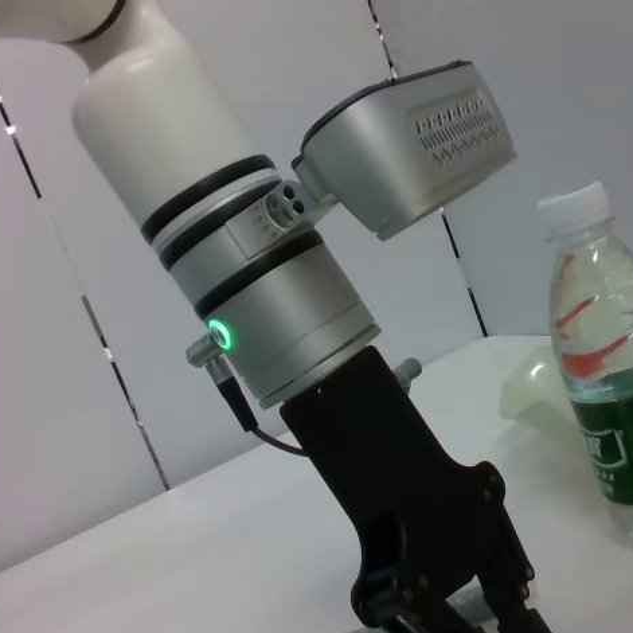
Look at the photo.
The width of the cap is 1.7 centimeters.
The estimated depth of the bottle from the camera is 37.0 centimeters.
The real-world length of the cap comes to approximately 2.7 centimeters.
